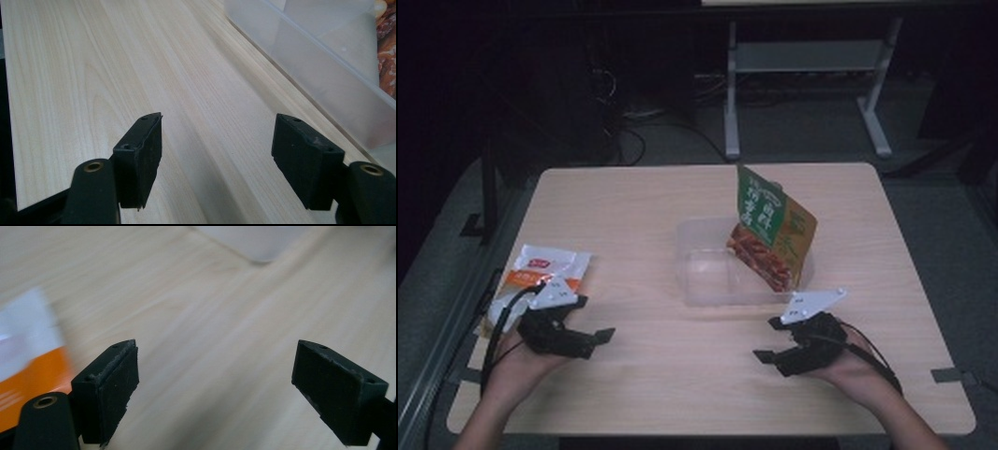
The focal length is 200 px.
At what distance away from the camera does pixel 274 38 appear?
0.155 meters

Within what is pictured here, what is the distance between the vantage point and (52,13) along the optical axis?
23.1cm

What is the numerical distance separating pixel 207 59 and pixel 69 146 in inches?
5.28

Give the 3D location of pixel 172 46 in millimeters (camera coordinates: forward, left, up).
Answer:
(197, 25, 64)

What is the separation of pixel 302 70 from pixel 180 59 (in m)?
0.103

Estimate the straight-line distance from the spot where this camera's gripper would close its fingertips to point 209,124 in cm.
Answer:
4.3

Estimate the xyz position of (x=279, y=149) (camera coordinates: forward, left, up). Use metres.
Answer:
(0.094, -0.037, -0.018)

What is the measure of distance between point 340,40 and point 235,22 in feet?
0.324

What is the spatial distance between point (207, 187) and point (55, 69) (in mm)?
176

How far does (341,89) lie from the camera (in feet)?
0.407

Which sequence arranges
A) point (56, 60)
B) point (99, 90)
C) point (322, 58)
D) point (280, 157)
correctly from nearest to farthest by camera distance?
1. point (280, 157)
2. point (322, 58)
3. point (99, 90)
4. point (56, 60)

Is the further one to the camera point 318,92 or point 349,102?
point 318,92

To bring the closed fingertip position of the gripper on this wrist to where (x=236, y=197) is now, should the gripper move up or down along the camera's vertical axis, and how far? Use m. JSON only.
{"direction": "down", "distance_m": 0.048}

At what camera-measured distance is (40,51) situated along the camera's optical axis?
0.202 meters

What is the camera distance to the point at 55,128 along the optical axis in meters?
0.160

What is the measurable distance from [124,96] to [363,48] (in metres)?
0.215

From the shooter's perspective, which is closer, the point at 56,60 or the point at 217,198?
the point at 217,198

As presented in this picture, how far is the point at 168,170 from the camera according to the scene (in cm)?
14.0

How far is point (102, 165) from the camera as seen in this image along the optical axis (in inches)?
2.54

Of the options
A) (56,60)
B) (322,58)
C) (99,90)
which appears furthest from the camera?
(56,60)

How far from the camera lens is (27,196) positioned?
13.6 cm

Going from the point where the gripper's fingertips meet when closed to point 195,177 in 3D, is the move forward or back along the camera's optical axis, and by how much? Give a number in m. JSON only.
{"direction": "forward", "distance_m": 0.025}

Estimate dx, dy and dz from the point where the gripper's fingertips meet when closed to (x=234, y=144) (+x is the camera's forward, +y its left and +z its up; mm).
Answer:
(34, -18, -17)

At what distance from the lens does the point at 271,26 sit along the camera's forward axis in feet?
0.491

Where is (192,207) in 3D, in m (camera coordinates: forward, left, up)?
(0.128, 0.004, -0.061)

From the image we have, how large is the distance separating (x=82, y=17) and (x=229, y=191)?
0.773ft

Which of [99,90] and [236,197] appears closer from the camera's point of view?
[236,197]
